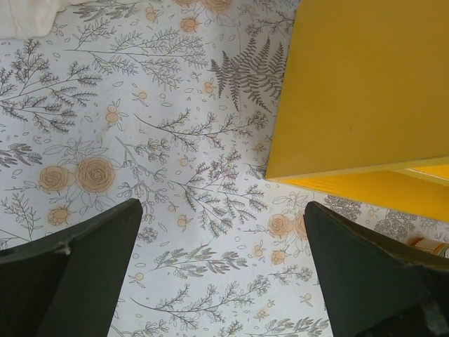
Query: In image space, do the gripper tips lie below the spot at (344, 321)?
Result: no
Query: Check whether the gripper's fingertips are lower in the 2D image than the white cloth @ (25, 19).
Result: yes
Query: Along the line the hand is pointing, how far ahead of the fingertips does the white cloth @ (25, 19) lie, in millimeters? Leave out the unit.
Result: 207
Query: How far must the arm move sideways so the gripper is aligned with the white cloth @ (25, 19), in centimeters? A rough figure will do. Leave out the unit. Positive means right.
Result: -19
